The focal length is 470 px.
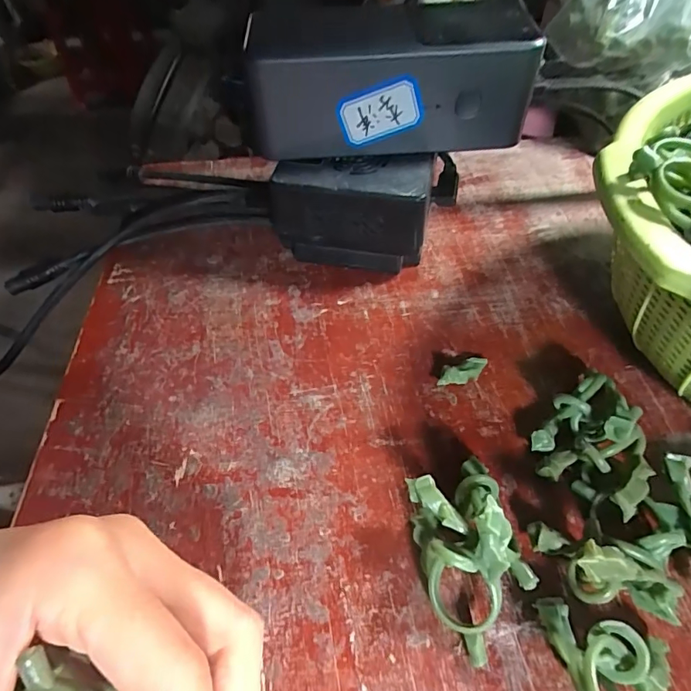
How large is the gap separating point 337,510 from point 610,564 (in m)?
0.090

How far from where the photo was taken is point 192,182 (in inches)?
11.84

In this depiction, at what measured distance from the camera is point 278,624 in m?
0.156

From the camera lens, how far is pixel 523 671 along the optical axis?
0.147m

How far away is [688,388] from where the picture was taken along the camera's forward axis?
0.171 meters

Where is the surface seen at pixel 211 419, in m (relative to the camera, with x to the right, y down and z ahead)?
(-0.058, 0.032, 0.204)

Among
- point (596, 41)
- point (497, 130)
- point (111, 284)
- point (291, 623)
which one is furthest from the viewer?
point (596, 41)

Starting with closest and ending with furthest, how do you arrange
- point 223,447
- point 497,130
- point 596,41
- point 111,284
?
point 223,447
point 497,130
point 111,284
point 596,41

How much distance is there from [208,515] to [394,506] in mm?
71

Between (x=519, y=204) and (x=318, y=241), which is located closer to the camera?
(x=318, y=241)

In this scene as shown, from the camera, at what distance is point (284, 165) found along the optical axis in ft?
0.765

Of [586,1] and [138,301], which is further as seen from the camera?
[586,1]

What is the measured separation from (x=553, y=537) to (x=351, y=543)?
0.229 ft

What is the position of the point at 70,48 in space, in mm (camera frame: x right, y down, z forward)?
(-1264, -1367, 2170)

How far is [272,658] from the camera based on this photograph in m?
0.151

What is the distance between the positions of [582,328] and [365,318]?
0.344ft

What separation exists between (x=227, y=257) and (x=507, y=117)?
0.158m

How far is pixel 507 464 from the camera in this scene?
186mm

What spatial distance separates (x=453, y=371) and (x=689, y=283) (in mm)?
91

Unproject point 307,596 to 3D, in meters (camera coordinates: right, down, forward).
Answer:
(-0.013, 0.086, 0.161)

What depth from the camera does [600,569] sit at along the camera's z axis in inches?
5.24

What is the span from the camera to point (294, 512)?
0.586 feet

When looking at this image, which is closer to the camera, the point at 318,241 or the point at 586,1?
the point at 318,241
